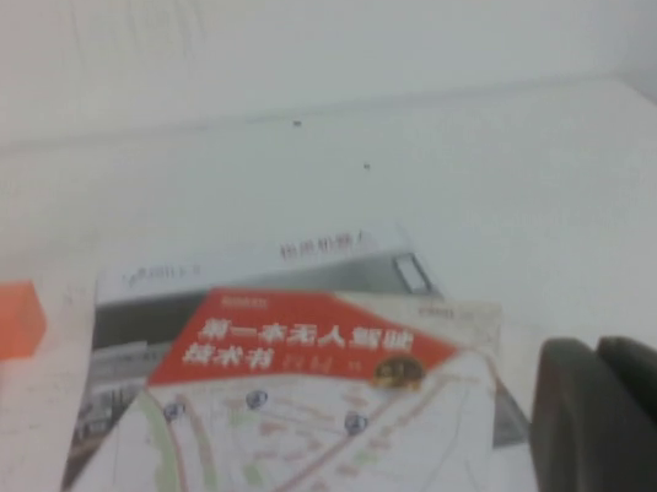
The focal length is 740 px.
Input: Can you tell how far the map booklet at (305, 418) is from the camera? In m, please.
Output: 0.35 m
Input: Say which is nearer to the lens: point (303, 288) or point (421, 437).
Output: point (421, 437)
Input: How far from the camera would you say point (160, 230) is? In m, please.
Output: 0.59 m
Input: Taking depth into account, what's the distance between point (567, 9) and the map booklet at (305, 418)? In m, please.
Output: 0.59 m
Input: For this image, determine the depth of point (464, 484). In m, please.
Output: 0.31 m
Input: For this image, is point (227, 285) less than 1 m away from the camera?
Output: yes
